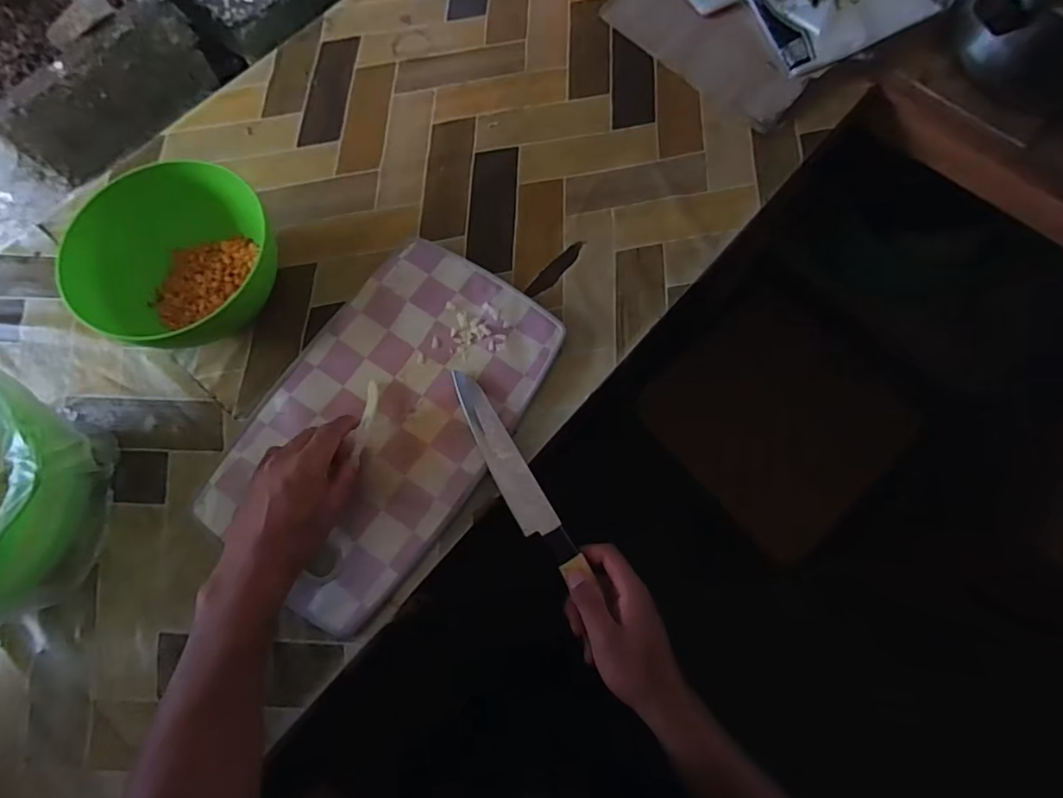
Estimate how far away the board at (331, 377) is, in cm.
50.7
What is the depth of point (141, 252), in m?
0.468
